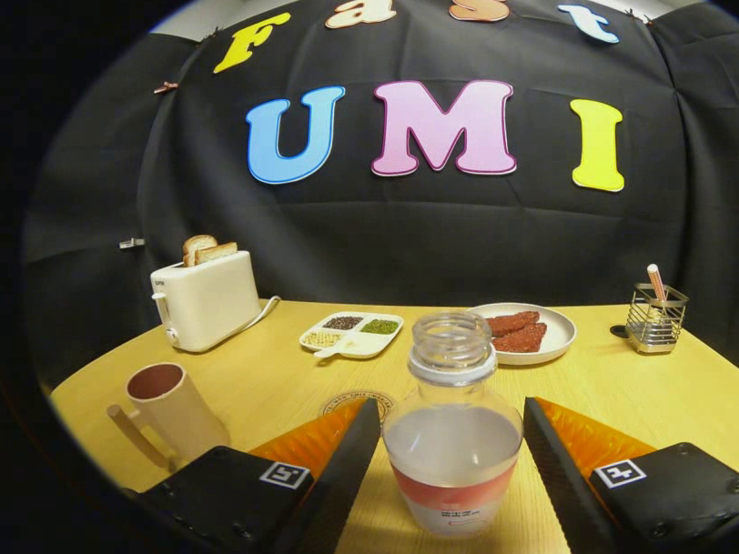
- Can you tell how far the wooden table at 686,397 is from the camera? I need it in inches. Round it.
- Approx. 6in.
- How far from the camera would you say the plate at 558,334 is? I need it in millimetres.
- Approx. 379mm.
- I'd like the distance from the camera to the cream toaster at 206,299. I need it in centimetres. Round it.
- Approx. 46cm.
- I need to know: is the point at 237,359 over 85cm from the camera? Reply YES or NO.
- NO.
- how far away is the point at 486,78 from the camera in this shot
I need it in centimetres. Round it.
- Approx. 54cm.
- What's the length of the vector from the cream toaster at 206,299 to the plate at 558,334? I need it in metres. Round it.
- Approx. 0.58m.
